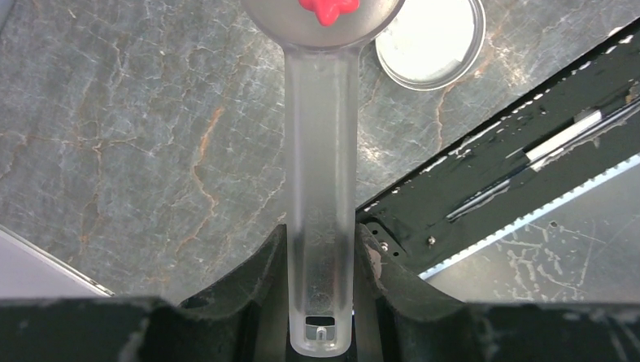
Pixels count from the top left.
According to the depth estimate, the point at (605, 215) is 14.4 in from the camera.
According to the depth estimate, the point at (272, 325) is 3.2 in from the camera.
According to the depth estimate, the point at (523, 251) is 15.5 in from the camera.
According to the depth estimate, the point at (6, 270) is 17.7 in from the camera.
